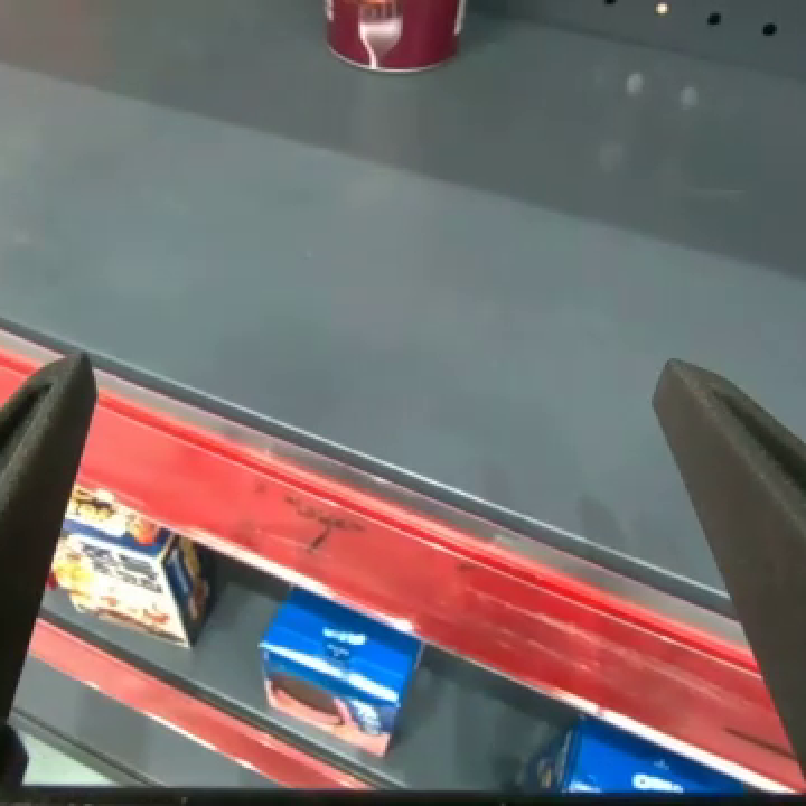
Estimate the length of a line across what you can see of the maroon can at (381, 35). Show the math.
Physical size ≈ 7.4 cm
Edges: (327, 35), (457, 35)
Size in the image = 457 - 327 = 130 px
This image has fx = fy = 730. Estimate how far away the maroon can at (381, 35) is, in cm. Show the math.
Distance = focal length * physical size / size in the image = 730 * 7.4 / 130 = 41.6 cm
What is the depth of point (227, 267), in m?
0.300
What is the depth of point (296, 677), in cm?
58.9
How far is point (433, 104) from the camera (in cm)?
37.4
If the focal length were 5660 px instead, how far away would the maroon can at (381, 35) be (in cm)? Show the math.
Distance = focal length * physical size / size in the image = 5660 * 7.4 / 130 = 322.2 cm
